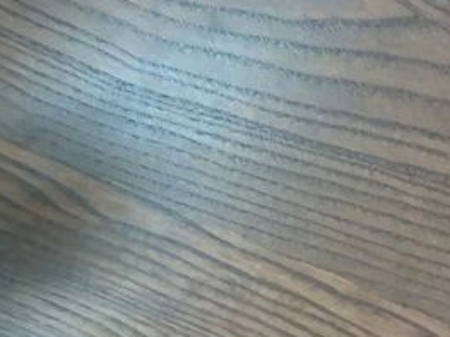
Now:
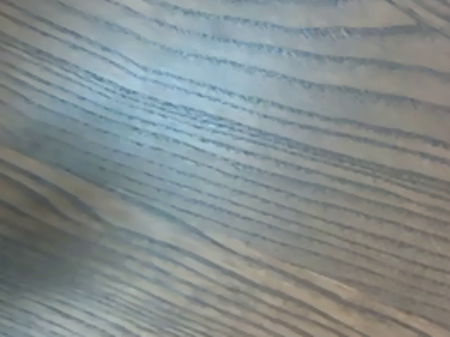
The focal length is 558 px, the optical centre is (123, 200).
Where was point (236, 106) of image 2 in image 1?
[233, 99]
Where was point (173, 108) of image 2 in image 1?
[169, 100]
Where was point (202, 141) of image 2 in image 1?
[198, 133]
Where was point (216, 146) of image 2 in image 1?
[212, 138]
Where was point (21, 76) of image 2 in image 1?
[16, 68]
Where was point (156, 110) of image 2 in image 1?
[152, 102]
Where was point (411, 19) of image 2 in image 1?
[408, 11]
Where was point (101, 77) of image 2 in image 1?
[97, 69]
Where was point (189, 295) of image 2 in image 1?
[185, 288]
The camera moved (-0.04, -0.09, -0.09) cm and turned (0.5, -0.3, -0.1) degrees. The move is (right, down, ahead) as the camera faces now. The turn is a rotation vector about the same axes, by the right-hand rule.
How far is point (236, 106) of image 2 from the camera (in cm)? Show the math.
Match in image 1: (233, 99)
Lens distortion: small
With the camera's turn undone = (233, 99) rotated by (-0.5, 0.3, 0.1) degrees = (236, 104)
Disparity in y = 104 − 106 = -2 px, too small to triangulate
Depth by eye ≈ 23.4 cm
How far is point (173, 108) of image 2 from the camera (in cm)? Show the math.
Match in image 1: (169, 100)
Lens distortion: small
With the camera's turn undone = (169, 100) rotated by (-0.5, 0.3, 0.1) degrees = (172, 105)
Disparity in y = 105 − 108 = -3 px, too small to triangulate
Depth by eye ≈ 22.9 cm
